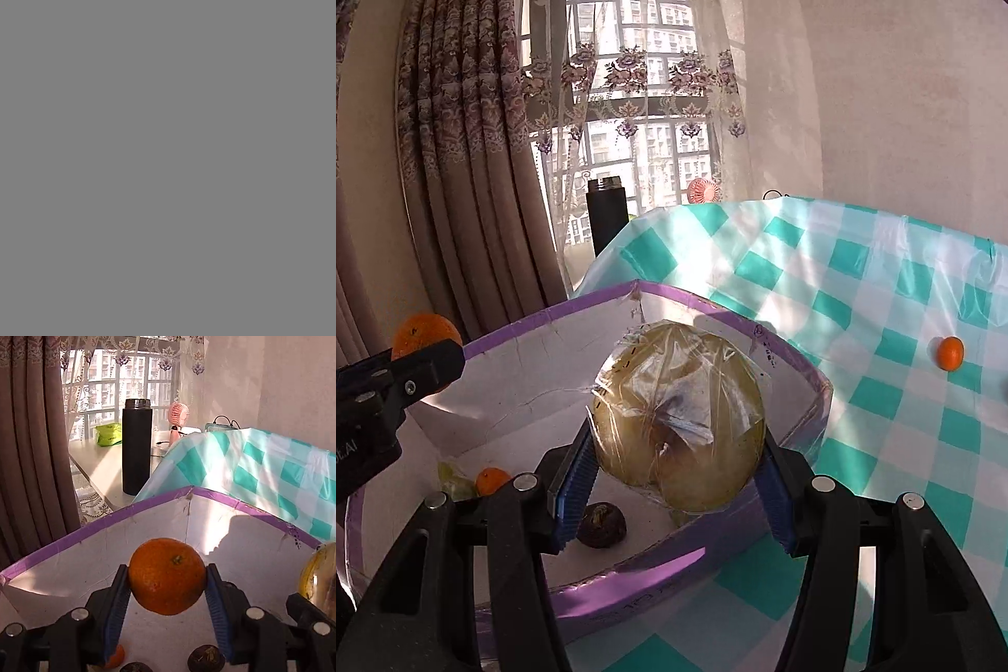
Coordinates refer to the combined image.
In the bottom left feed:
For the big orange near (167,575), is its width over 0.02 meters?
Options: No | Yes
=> Yes
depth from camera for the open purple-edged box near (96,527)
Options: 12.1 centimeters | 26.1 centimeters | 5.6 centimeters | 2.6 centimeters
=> 26.1 centimeters
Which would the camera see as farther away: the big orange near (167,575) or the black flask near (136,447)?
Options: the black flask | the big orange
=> the black flask
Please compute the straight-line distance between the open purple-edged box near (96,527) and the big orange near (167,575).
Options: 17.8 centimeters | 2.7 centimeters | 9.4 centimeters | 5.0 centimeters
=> 17.8 centimeters
